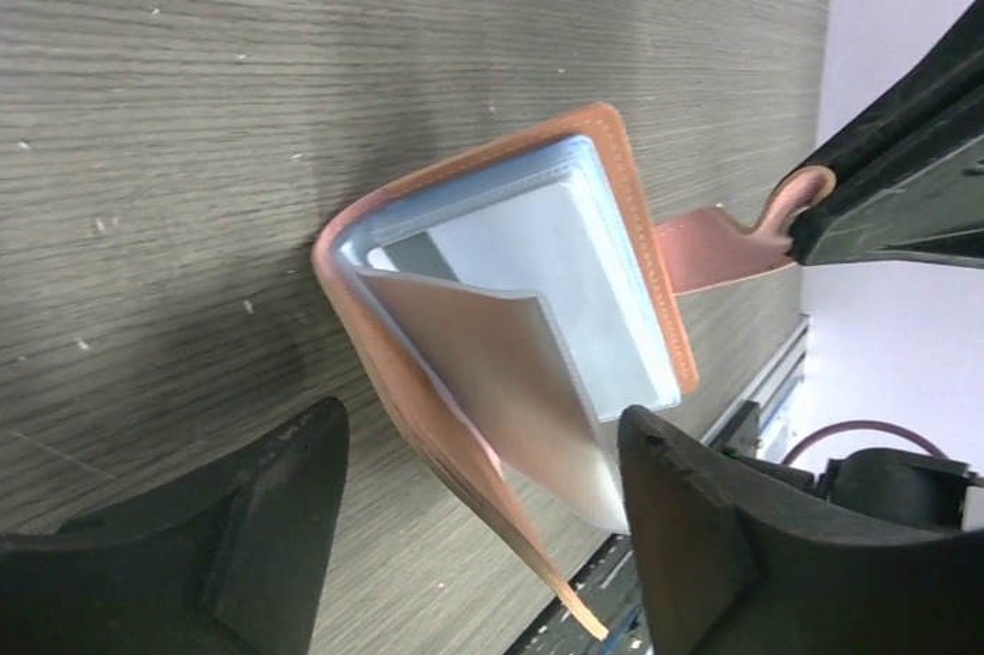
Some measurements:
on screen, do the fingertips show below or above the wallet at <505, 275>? Below.
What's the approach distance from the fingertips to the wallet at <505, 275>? 2.8 centimetres forward.
